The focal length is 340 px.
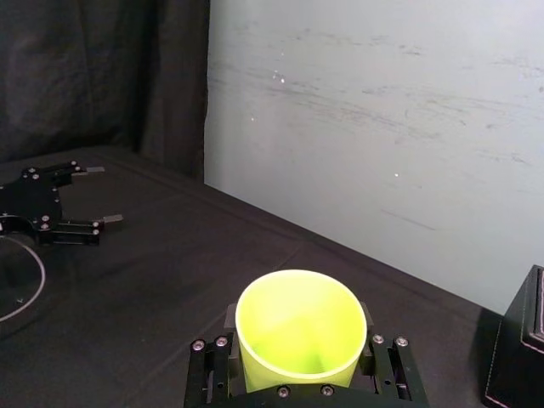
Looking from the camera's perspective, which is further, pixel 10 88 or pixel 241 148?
pixel 241 148

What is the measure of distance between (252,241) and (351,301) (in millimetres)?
355

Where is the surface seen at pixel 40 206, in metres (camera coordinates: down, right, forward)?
(-0.003, -0.224, 0.316)

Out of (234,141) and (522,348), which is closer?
(522,348)

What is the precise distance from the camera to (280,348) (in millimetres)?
184

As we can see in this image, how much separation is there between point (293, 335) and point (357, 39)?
640mm

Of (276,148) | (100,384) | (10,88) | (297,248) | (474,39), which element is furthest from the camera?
(276,148)

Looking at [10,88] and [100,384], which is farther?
[10,88]

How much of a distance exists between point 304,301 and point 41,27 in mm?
724

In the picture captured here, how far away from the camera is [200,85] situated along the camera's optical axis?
796mm

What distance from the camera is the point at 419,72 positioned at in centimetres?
60.8

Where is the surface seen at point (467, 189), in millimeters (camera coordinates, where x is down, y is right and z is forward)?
(-36, 359, 623)

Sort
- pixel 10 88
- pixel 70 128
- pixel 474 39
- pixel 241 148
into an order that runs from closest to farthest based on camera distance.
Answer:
pixel 474 39 → pixel 10 88 → pixel 70 128 → pixel 241 148

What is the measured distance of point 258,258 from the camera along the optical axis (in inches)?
18.67

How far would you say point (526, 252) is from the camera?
0.60 m

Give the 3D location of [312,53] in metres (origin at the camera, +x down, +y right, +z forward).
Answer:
(-0.337, 0.080, 0.723)

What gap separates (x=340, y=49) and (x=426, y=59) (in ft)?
0.57

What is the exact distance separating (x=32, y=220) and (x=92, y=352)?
13.7 cm

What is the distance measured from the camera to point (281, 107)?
81.4cm

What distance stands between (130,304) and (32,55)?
544mm

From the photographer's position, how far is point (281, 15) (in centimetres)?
73.6

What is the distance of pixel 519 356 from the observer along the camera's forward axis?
0.905 feet

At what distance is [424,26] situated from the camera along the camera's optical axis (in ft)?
1.90
